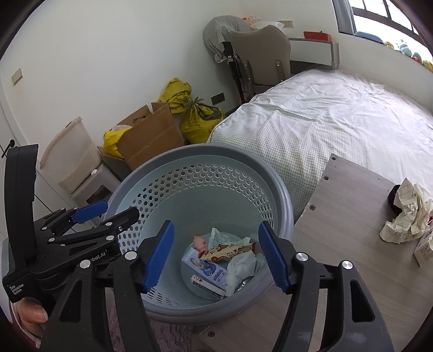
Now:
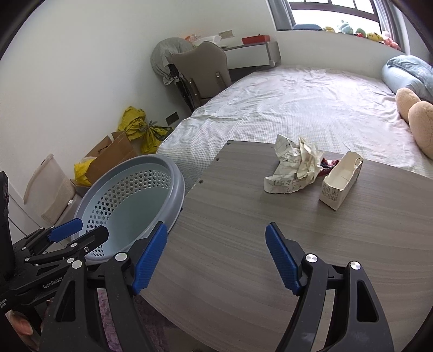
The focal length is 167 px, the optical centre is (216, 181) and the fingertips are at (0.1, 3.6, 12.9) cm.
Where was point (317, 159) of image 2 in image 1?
[428, 218]
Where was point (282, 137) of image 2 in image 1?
[409, 183]
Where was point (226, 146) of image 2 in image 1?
[332, 161]
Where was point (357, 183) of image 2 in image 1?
out of view
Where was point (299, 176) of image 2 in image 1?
[413, 230]
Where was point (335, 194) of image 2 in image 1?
[430, 255]
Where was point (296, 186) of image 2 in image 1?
[404, 238]
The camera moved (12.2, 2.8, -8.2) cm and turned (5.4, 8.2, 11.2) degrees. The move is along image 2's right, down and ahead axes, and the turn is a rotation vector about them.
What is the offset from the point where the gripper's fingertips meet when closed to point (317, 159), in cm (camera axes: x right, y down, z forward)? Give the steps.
Same point in image 1: (428, 218)
Lens distortion: too large to triangulate
Depth: about 17.4 cm
Right of the camera: about 12.2 cm
Down from the camera: about -2.6 cm
Offset = (right, down, depth) - fingertips = (12.2, -2.6, 17.4) - (0.1, 3.6, 12.9) = (12.1, -6.2, 4.5) cm
Between the fingers? no
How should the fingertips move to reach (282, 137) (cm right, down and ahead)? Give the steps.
Same point in image 1: (409, 183)
Lens distortion: too large to triangulate
Depth: about 20.5 cm
Right of the camera: about 8.8 cm
Down from the camera: about -5.8 cm
Offset = (right, down, depth) - fingertips = (8.8, -5.8, 20.5) - (0.1, 3.6, 12.9) = (8.7, -9.4, 7.6) cm
Between the fingers? no
